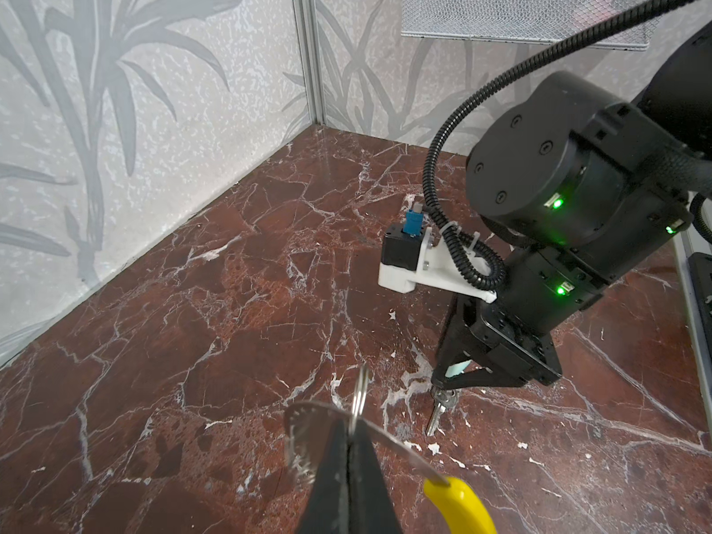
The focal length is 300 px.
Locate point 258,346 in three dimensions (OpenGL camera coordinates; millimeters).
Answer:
(-117, -90, -358)

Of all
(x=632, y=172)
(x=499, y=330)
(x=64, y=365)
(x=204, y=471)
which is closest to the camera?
(x=632, y=172)

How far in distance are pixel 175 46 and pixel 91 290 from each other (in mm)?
375

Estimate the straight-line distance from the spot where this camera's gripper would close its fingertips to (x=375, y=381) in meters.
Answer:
0.242

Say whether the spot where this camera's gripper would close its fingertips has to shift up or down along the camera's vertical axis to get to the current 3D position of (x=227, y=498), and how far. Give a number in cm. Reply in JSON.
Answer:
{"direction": "down", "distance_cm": 14.1}

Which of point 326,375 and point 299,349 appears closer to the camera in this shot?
point 326,375

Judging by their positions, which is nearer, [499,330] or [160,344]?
[499,330]

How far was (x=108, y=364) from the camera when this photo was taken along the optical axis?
35.1cm

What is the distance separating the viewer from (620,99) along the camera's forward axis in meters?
0.128

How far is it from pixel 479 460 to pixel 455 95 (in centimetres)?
62.3

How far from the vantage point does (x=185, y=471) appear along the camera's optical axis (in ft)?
0.911

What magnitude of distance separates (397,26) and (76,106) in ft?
1.842

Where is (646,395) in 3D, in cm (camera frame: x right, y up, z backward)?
(29.2, -12.1, -30.6)

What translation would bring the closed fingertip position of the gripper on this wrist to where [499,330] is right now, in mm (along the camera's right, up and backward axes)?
(99, 11, -109)

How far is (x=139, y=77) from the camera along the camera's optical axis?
1.424 feet

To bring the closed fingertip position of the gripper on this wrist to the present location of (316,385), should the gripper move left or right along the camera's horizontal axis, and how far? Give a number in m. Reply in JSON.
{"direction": "left", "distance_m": 0.041}

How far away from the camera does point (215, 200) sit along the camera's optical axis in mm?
557

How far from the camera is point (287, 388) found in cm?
32.4

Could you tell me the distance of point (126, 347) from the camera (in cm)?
36.4

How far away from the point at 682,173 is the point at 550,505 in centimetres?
25.4

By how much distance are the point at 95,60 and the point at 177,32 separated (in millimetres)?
133

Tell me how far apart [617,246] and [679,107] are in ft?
0.225

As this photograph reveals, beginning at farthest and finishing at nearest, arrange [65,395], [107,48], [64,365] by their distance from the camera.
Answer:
[107,48], [64,365], [65,395]

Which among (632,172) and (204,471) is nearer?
(632,172)

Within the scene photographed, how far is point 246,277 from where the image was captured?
430 millimetres

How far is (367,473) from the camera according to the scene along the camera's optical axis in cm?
7.1

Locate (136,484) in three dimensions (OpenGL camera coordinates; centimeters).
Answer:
(-20.2, -18.7, -27.3)
